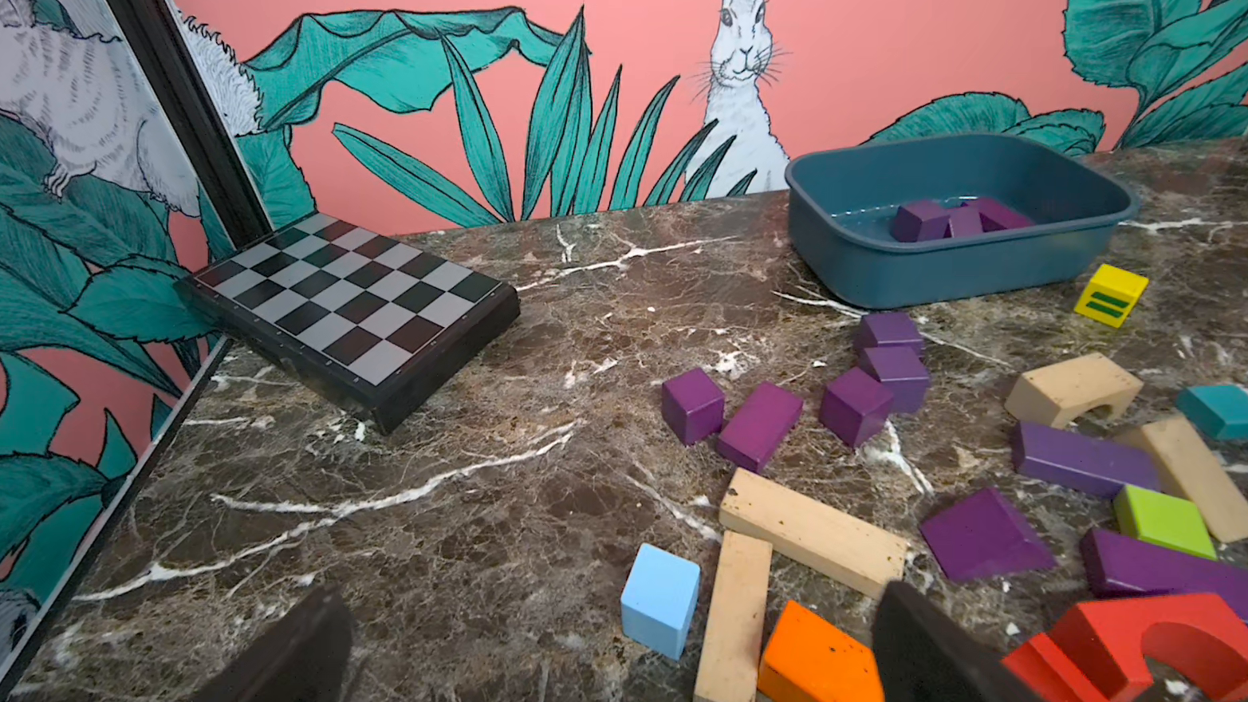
(1) To swap the places of the orange block at [821, 681] and the yellow cube at [1113, 289], which way in the image must the orange block at [821, 681] move, left or right?
A: right B: left
Solution: A
(2) In standard pixel coordinates, does the orange block at [821, 681] have a larger x-coordinate than the yellow cube at [1113, 289]?
A: no B: yes
Solution: A
(3) With the camera turning leftward, would whatever is at the centre of the current view leave the shot earlier or later than the dark blue storage bin at [853, 186]?
A: earlier B: later
Solution: B
(4) Rebuilding this photo as paper cutout layers, should the yellow cube at [1113, 289] be placed behind the orange block at [821, 681]?
A: yes B: no
Solution: A
